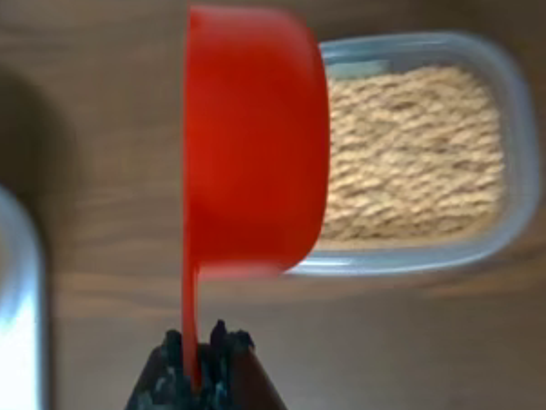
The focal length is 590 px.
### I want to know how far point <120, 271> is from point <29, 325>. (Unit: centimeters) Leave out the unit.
6.8

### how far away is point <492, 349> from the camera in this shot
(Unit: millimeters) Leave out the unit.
356

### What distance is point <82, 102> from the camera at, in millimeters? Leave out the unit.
409

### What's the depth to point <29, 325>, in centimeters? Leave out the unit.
37.0

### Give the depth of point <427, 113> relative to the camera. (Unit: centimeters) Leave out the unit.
32.4

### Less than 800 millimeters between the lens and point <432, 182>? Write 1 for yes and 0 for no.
1

